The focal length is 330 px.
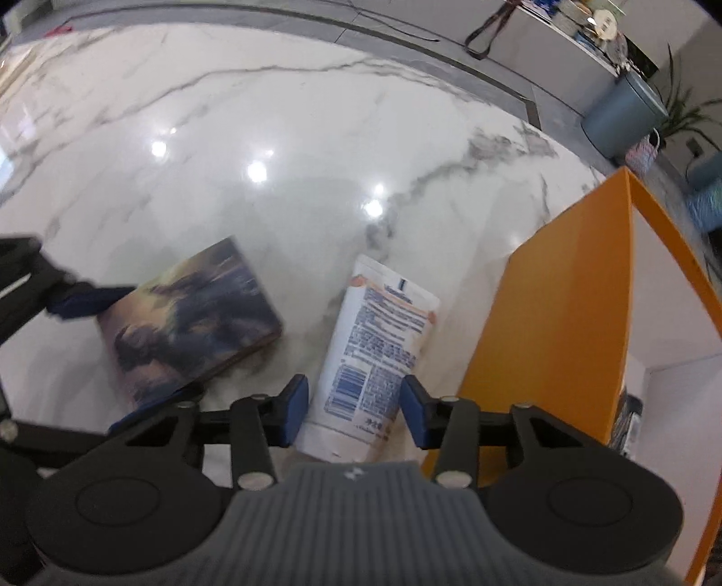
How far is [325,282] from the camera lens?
7.68 inches

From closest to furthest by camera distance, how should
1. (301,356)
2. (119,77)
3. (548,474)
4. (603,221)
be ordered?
(548,474), (603,221), (301,356), (119,77)

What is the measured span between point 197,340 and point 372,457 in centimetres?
9.7

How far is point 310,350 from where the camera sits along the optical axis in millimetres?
182

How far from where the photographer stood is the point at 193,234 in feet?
0.61

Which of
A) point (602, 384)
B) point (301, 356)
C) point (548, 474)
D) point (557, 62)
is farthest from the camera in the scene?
point (557, 62)

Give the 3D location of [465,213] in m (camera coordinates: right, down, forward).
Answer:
(0.081, -0.067, 0.235)

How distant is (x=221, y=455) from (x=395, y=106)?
0.29 metres

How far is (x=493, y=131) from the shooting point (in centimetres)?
27.7

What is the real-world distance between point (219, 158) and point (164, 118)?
7.2 centimetres

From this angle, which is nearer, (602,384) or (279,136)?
(602,384)

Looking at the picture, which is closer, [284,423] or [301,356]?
[284,423]

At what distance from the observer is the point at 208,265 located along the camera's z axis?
15.8 cm

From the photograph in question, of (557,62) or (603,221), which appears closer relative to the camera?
(603,221)

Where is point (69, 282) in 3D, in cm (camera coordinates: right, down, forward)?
(-13.0, -1.0, 11.3)

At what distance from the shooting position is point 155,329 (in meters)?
0.14

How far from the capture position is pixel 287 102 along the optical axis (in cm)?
23.2

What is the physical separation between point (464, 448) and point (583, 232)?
138 mm

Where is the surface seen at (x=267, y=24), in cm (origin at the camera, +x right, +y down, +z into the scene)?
(-31.4, -100.4, 87.3)

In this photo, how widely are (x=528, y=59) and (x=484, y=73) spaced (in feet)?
0.88

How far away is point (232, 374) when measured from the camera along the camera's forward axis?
0.553 feet

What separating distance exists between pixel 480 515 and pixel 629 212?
0.471 feet

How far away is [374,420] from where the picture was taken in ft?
0.47
